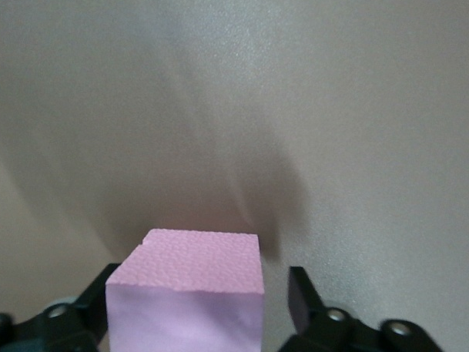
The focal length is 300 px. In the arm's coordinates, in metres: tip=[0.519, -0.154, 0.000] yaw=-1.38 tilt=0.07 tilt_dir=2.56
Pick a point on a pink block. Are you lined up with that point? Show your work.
Pink block: pixel (185, 293)
Where the gripper would land: (206, 283)
Offset right in the image ≈ -0.001 m
Offset up in the image ≈ 0.024 m, ignoring height (the point only appears below the landing spot because of the viewpoint)
Image right, in the arm's axes = (cos(yaw), sin(yaw)) = (cos(-1.38), sin(-1.38)) = (0.190, -0.982)
Image up, in the arm's axes = (-sin(yaw), cos(yaw)) = (0.982, 0.190)
Move = offset right × image right + offset up × image up = -0.001 × (0.190, -0.982) + 0.024 × (0.982, 0.190) = (0.023, 0.006) m
Target = tip + move = (0.519, -0.154) + (0.023, 0.006) = (0.542, -0.148) m
Distance to move = √(0.023² + 0.006²) = 0.024 m
Lined up (within 0.02 m)? 0.024 ≥ 0.02, so no
